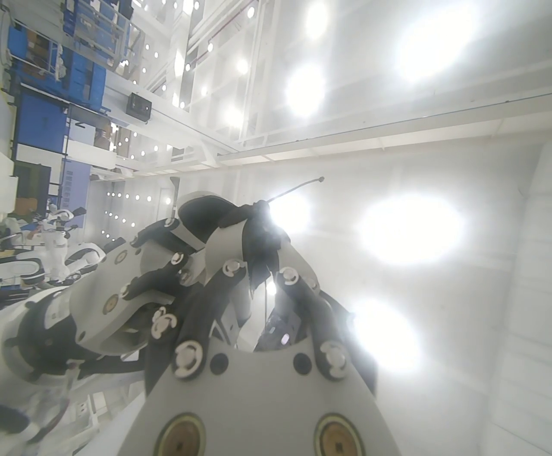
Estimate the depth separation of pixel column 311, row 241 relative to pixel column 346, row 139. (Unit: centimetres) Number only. 68
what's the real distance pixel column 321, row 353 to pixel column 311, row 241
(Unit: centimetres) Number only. 264
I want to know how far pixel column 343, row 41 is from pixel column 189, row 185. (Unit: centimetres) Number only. 391
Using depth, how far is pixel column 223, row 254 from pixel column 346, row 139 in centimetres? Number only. 219
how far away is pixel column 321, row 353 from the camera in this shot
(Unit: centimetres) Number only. 7
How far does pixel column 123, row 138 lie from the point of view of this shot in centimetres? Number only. 681
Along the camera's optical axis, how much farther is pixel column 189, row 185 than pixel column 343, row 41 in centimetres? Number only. 220
